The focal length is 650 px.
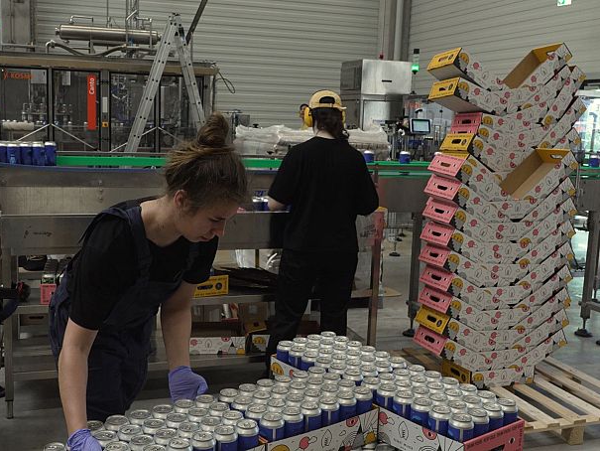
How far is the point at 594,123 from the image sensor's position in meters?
8.59

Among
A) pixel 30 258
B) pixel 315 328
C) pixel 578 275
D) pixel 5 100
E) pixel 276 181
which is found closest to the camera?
pixel 276 181

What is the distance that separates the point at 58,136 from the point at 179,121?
135 cm

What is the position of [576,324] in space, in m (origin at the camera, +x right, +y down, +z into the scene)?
(2.25, 0.80, 5.34)

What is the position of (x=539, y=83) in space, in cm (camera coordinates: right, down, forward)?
(127, -75, 347)

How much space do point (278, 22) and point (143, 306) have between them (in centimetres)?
1077

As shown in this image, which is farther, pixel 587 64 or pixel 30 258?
pixel 587 64

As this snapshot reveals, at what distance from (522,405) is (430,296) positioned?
0.72m

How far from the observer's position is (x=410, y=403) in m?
1.74

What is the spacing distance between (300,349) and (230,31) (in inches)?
401

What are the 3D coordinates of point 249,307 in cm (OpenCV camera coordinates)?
(-33, 53, 418)

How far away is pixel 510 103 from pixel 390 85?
5.33 m

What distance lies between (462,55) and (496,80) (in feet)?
0.92

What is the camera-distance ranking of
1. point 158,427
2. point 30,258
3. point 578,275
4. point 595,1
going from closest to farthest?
point 158,427 < point 30,258 < point 578,275 < point 595,1

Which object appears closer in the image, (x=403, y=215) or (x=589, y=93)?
(x=403, y=215)

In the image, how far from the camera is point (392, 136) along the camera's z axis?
693cm

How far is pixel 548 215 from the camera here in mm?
3613

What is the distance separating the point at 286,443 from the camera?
1565 mm

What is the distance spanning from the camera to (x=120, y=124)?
737cm

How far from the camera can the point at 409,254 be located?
8.20m

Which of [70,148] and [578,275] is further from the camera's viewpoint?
[70,148]

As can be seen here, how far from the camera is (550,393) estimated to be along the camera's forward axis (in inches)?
148

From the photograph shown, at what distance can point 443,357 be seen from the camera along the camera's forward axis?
356 centimetres
